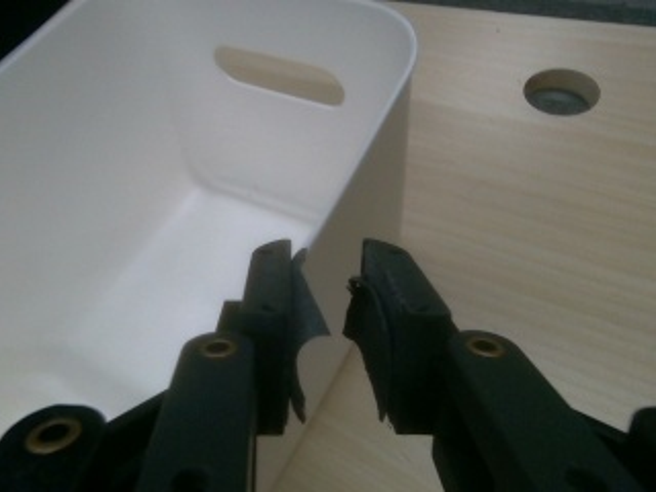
Input: Please compare point (x=433, y=388) and point (x=1, y=382) and say which is nearer to the camera.
Output: point (x=433, y=388)
Input: I need the actual distance from point (x=1, y=382) to point (x=503, y=238), not the on-screen one. No need to be exact.
Output: 314 mm
Input: Check which of point (x=138, y=121) and point (x=550, y=105) is farther from the camera.
Output: point (x=550, y=105)
Input: Which is the more distant of point (x=275, y=283) and point (x=503, y=238)?
Output: point (x=503, y=238)
Input: What is the true 3D distance from point (x=550, y=105) to point (x=275, y=283)? No need to be exact.
Output: 339 mm
Input: Give the 3D distance separating point (x=433, y=388) and point (x=138, y=121). No need to be exact.
Output: 264 mm
Input: How far off is point (x=421, y=359) from whoever took this picture? No need to be exact.
Output: 77 mm
